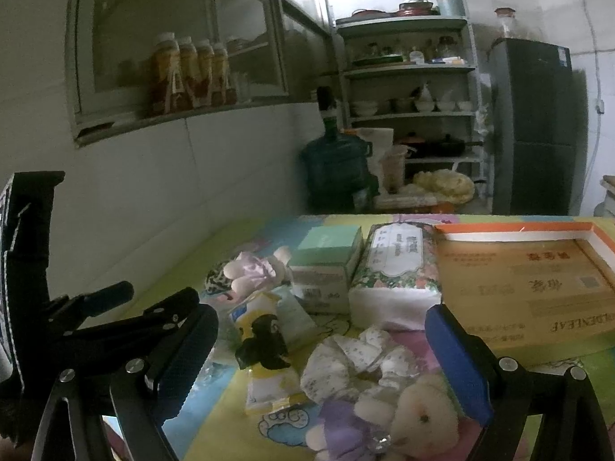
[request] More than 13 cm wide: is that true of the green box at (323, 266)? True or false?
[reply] False.
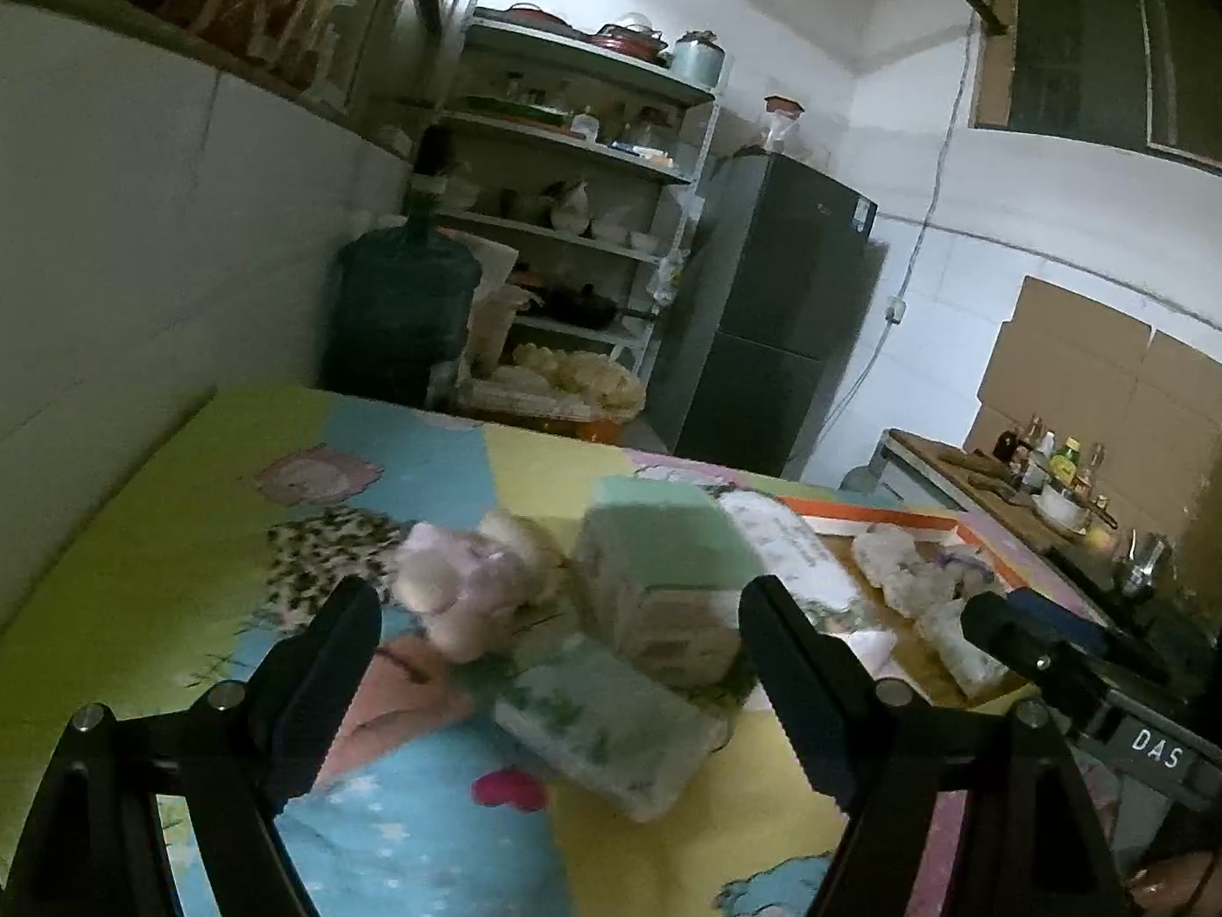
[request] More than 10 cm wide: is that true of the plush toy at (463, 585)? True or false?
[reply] False.
